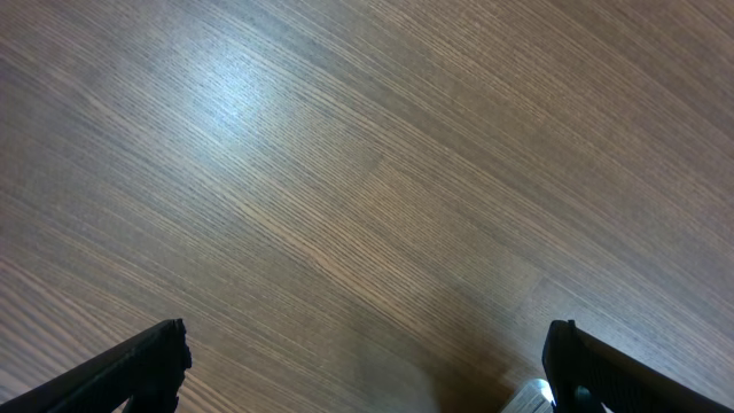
depth from camera for the spot at (311, 381) Answer: About 0.290 meters
Compute the norm of the vector from the spot at (6, 275) to the spot at (99, 71). Answer: About 0.163 meters
How far into the scene is the spot at (388, 281), counting from the camera? Answer: About 0.293 meters
